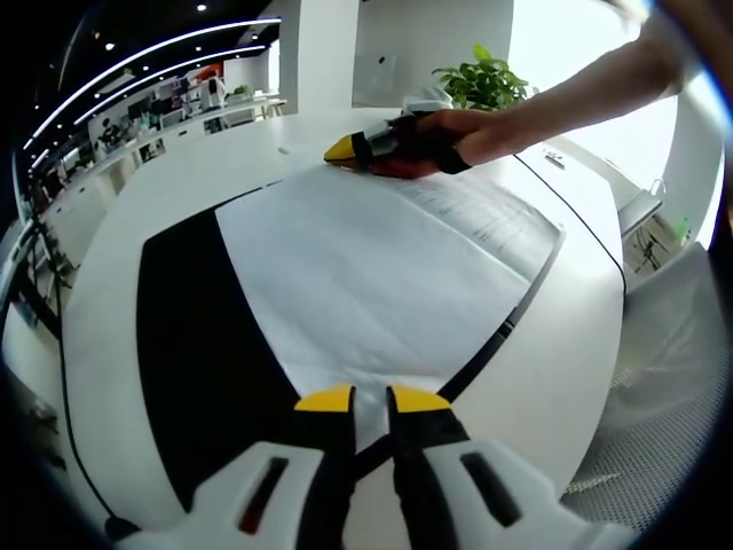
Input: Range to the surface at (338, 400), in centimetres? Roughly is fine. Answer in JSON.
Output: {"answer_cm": 9}
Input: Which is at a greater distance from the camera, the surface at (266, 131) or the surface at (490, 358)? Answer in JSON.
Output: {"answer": "surface at (266, 131)"}
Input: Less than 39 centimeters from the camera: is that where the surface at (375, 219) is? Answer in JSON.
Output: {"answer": true}
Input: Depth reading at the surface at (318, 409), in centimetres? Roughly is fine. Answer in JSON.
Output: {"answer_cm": 8}
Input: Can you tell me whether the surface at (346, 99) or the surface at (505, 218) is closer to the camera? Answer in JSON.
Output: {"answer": "surface at (505, 218)"}
